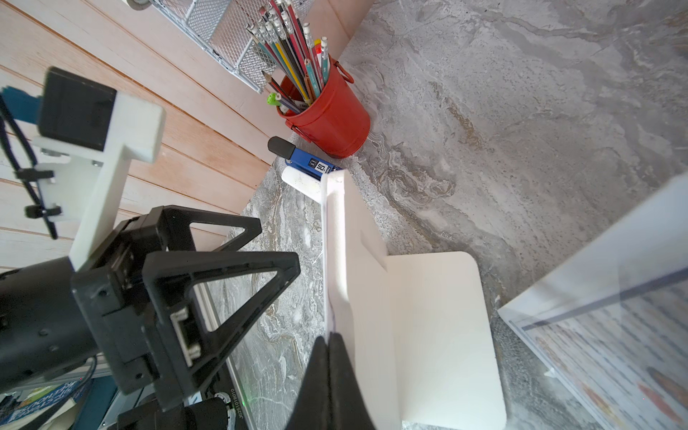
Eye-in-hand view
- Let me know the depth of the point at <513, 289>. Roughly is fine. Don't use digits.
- nine inches
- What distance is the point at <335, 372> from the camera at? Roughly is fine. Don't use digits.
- three inches
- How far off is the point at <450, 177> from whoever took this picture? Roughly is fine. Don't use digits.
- eleven inches
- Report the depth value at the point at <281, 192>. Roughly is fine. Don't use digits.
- eighteen inches
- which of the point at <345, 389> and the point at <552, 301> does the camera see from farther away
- the point at <552, 301>
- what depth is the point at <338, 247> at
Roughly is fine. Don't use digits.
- four inches
